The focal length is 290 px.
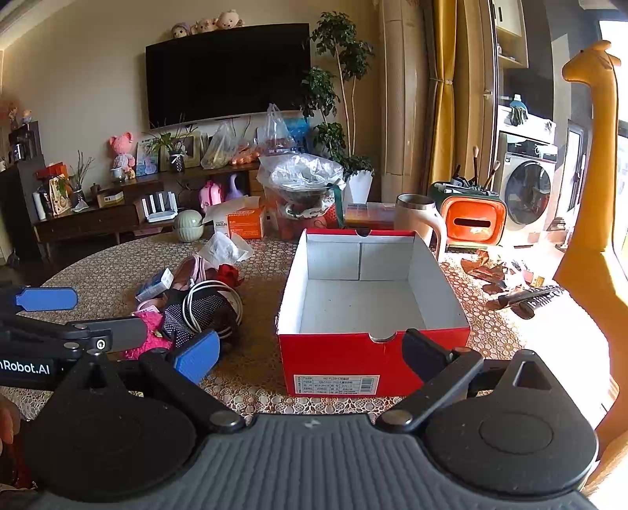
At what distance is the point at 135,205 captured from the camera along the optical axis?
1.696 meters

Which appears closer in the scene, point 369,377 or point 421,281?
point 369,377

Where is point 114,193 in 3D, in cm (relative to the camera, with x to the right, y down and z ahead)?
(-140.5, -48.5, 171.4)

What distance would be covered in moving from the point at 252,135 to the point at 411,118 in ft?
3.569

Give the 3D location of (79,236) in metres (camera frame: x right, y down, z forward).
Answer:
(-1.783, -0.194, 1.730)

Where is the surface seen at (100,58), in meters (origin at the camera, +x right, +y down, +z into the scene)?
(-1.637, -1.577, 1.400)

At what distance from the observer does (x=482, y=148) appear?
4.634 ft

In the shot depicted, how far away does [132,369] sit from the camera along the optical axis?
0.077 meters

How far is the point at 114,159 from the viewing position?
5.878ft

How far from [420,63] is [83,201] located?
8.398ft

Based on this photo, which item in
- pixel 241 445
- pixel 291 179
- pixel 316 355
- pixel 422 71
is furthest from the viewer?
pixel 422 71

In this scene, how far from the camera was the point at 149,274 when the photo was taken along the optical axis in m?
0.593

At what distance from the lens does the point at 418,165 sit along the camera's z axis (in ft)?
5.573

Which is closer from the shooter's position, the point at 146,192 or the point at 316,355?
the point at 316,355

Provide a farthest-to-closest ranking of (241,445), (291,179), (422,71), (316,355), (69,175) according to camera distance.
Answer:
(69,175) → (422,71) → (291,179) → (316,355) → (241,445)

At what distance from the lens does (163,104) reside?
163.0cm

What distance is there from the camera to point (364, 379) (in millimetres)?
300

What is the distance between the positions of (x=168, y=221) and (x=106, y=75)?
1.342 metres

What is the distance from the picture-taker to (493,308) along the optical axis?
450 mm

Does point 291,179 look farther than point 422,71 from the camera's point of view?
No

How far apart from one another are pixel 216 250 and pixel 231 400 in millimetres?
411

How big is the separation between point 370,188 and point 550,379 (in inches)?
78.86

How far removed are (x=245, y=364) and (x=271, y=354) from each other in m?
0.040
